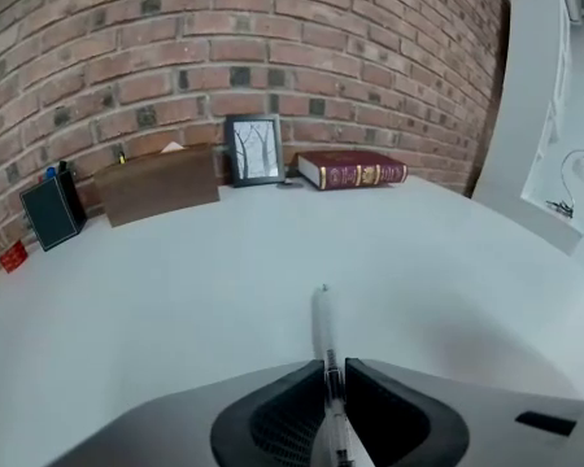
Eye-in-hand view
camera depth of the point at (313, 174): 16 in
sensor-to-white tabletop at (155, 305) distance: 6 in
the point at (219, 199) depth estimate: 14 in
camera range to the red book at (351, 169): 15 in
